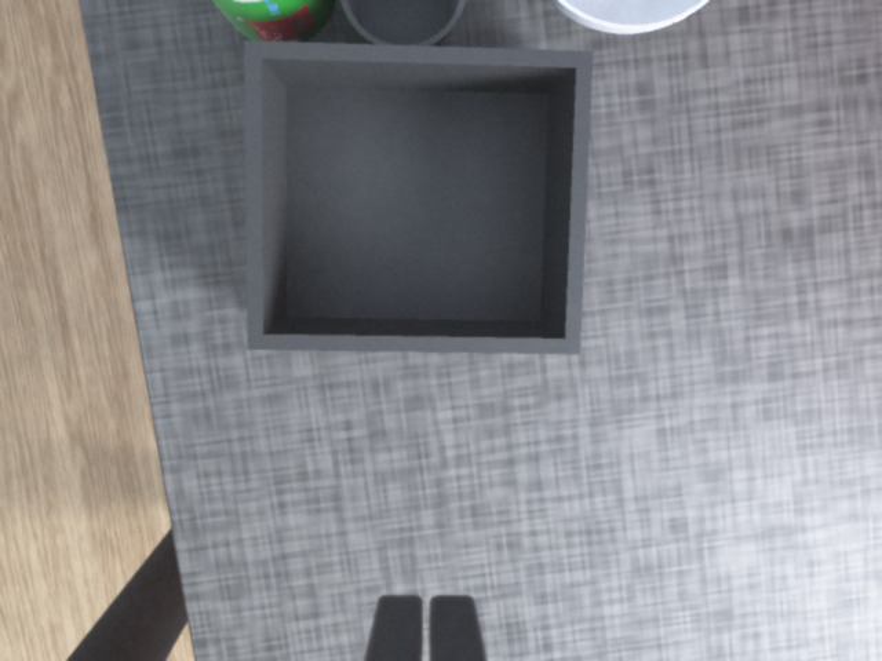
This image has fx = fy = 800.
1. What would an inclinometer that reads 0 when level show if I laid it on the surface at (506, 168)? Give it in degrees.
0 deg
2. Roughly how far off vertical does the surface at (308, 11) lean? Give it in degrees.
0 deg
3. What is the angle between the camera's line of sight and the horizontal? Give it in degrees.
82 deg
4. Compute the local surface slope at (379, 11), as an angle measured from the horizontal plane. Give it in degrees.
0 deg
